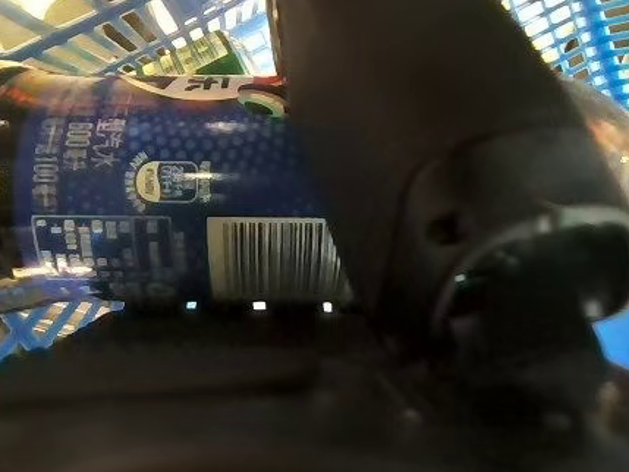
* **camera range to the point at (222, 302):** 7.8 cm.
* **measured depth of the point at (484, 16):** 6.0 cm.
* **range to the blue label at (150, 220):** 6.9 cm.
